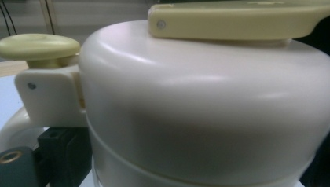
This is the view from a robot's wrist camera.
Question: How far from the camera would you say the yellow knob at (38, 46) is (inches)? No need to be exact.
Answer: 2 inches

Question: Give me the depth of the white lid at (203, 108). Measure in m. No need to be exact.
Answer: 0.04 metres

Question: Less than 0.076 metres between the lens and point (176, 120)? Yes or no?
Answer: yes

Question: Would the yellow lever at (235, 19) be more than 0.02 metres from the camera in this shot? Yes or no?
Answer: yes

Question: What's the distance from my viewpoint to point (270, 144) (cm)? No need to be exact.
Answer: 5 centimetres

